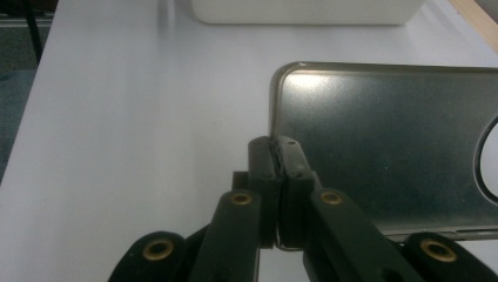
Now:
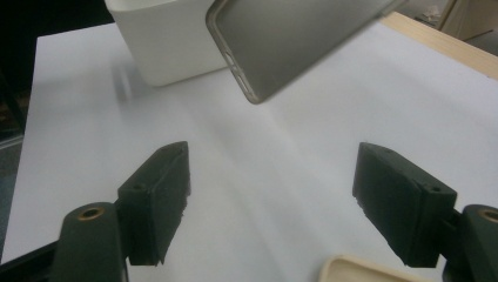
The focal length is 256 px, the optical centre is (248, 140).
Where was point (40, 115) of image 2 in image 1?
[67, 14]
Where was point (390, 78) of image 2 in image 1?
hidden
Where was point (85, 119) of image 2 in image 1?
[116, 35]
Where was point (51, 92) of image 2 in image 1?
out of view
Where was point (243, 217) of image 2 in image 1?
hidden
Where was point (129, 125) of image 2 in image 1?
[163, 58]
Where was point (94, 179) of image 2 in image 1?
[114, 109]
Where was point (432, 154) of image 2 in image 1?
hidden
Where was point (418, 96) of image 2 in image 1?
hidden
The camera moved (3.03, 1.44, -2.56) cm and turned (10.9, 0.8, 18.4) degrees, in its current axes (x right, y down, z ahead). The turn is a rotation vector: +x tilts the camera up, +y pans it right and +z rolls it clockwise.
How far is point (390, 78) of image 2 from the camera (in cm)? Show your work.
Match in image 1: hidden, so can't triangulate
Depth ≈ 30.3 cm
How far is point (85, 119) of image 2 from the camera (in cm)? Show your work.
Match in image 1: (116, 35)
Lens distortion: small
Corrected for the turn = (116, 35) rotated by (-10.9, -0.8, -18.4) degrees = (99, 132)
Parallax in x = 99 - 85 = 14 px
Pixels from centre = 99 - 248 = -149 px
Depth = (focal length · move right - pixels from centre · move ahead) / parallax = (256 · 3.03 - (-149) · (-2.56)) / 14 = (775.68 - 381.44) / 14 = 394.24 / 14 = 28.2 cm
